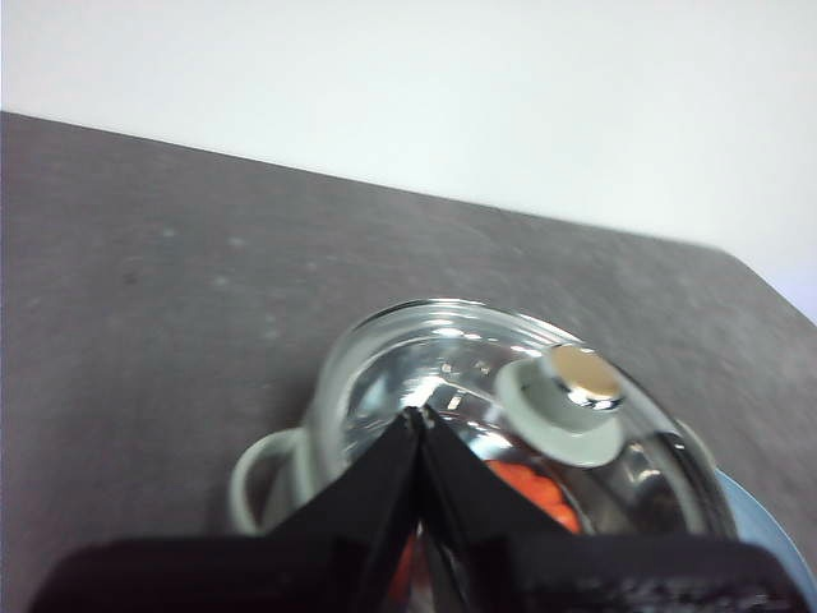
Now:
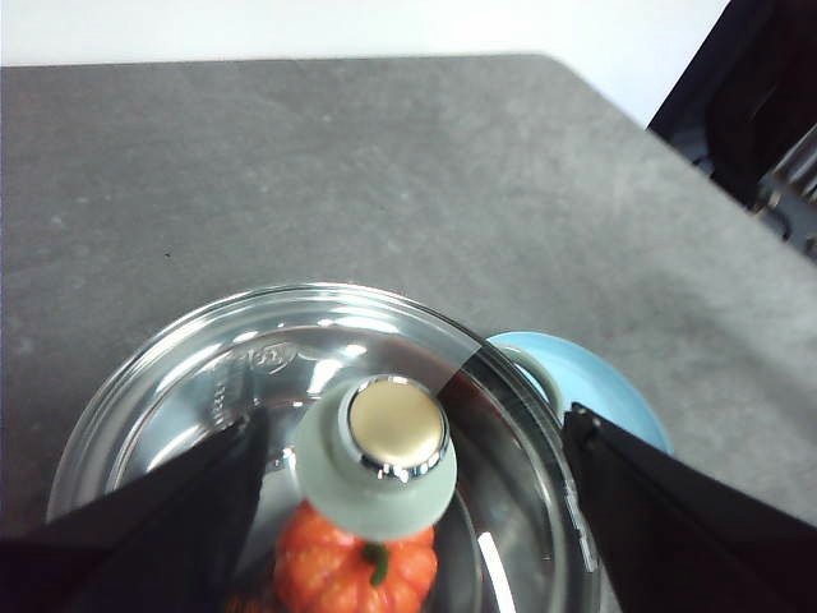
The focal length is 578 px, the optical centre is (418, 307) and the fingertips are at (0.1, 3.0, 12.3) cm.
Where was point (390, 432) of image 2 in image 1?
[580, 375]
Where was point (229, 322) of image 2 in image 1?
[437, 319]
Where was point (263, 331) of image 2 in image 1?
[465, 335]
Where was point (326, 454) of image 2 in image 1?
[521, 394]
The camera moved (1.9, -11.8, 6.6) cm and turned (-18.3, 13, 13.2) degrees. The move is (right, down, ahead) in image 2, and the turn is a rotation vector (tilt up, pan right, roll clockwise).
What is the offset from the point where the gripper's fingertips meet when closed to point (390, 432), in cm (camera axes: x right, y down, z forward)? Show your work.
Same point in image 1: (580, 375)
Lens distortion: small
With the camera's turn undone = (580, 375) rotated by (18.3, -13, -13.2) degrees = (437, 167)
Disparity in y = 167 - 432 = -265 px
Pixels from centre = 167 - 307 = -140 px
Depth = (focal length * move down - pixels from centre * move ahead) / disparity = (578 * (-11.8) - (-140) * 6.6) / (-265) = (-6820.4 - (-924)) / (-265) = -5896.4 / (-265) = 22.3 cm
Right of the camera = (x - centre x) * depth / focal length = (390 - 418) * 22.3 / 578 = -1.1 cm
Down from the camera = (y - centre y) * depth / focal length = (432 - 307) * 22.3 / 578 = 4.8 cm
Offset = (right, down, depth) - fingertips = (-1.1, 4.8, 22.3) - (0.1, 3.0, 12.3) = (-1.2, 1.8, 10.0) cm
Between the fingers? no
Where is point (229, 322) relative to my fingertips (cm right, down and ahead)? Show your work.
Same point in image 1: (437, 319)
Lens distortion: small
With the camera's turn undone = (437, 319) rotated by (18.3, -13, -13.2) degrees = (282, 139)
Disparity in y = 139 - 322 = -183 px
Pixels from centre = 139 - 307 = -168 px
Depth = (focal length * move down - pixels from centre * move ahead) / disparity = (578 * (-11.8) - (-168) * 6.6) / (-183) = (-6820.4 - (-1108.8)) / (-183) = -5711.6 / (-183) = 31.2 cm
Right of the camera = (x - centre x) * depth / focal length = (229 - 418) * 31.2 / 578 = -10.2 cm
Down from the camera = (y - centre y) * depth / focal length = (322 - 307) * 31.2 / 578 = 0.8 cm
Offset = (right, down, depth) - fingertips = (-10.2, 0.8, 31.2) - (0.1, 3.0, 12.3) = (-10.3, -2.2, 18.9) cm
Between the fingers? no
